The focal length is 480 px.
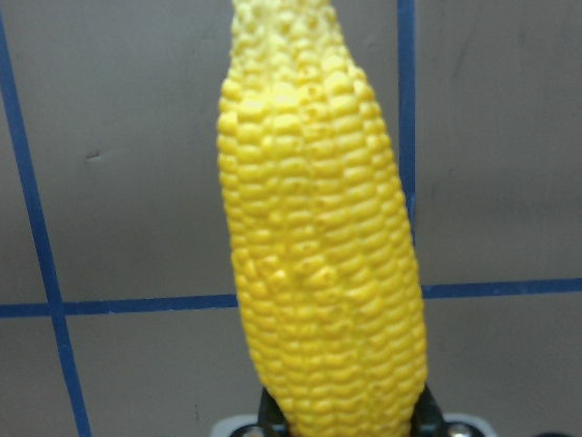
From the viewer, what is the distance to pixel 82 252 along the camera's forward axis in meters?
0.322

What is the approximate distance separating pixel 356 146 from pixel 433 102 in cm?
20.6

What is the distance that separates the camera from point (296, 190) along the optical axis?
9.8 cm

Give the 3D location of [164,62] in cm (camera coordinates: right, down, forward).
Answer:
(-7.5, -9.2, 28.7)

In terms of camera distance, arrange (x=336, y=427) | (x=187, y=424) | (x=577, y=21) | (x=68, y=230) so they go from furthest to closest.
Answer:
(x=187, y=424)
(x=68, y=230)
(x=577, y=21)
(x=336, y=427)

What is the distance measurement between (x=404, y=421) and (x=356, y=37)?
22.0 centimetres

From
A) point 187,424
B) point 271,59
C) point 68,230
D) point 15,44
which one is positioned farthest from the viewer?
point 187,424

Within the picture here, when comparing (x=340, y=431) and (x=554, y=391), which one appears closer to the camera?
(x=340, y=431)

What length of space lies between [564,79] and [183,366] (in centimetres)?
30.7

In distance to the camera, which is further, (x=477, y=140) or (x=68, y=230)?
(x=68, y=230)

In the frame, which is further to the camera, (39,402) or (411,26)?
(39,402)

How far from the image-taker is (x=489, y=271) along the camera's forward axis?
0.309 metres

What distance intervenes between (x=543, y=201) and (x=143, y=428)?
0.318 m

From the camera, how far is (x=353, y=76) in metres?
0.099

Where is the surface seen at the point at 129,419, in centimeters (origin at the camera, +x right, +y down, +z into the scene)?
(-11.8, 14.7, 35.4)

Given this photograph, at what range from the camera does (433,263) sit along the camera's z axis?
0.310 meters

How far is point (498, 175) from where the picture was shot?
0.960ft

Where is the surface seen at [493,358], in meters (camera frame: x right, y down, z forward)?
(0.139, 0.096, 0.325)

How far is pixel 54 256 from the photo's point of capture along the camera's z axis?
0.324 metres

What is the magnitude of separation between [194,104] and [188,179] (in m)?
0.046

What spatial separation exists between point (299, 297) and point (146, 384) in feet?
0.919

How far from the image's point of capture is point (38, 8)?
0.283m

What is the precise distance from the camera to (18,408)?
0.357 m
